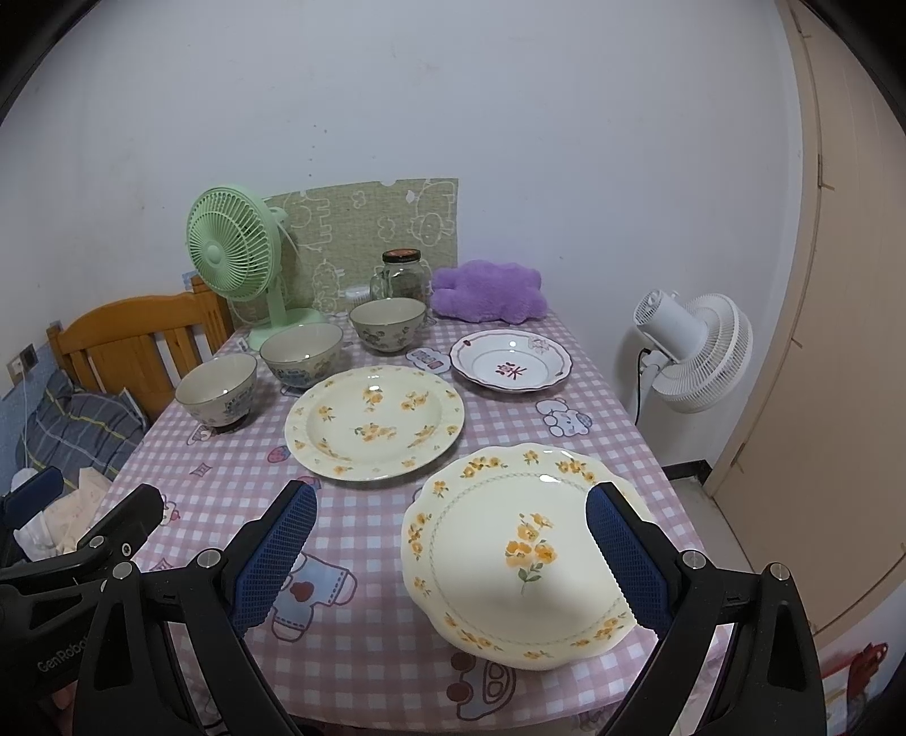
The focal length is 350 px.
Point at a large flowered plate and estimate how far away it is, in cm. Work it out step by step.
Position in the image: (375, 423)
Edges: (285, 437), (463, 408)
Span in pixels = sqrt((463 - 285)^2 + (437 - 408)^2) = 180 px
Actual span ≈ 20.1 cm
Distance = focal length * actual span / span in pixels = 350 * 20.1 / 180 = 39.1 cm
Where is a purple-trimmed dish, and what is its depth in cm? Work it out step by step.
Position in the image: (511, 361)
Edges: (451, 360), (571, 360)
Span in pixels = 571 - 451 = 120 px
Actual span ≈ 17.4 cm
Distance = focal length * actual span / span in pixels = 350 * 17.4 / 120 = 50.7 cm
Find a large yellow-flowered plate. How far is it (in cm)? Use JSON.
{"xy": [504, 565], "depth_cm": 25.7}
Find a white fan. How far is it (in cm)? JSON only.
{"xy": [702, 338], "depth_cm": 58.6}
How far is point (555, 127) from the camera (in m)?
0.54
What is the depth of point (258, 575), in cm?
6.9
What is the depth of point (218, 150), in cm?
50.2
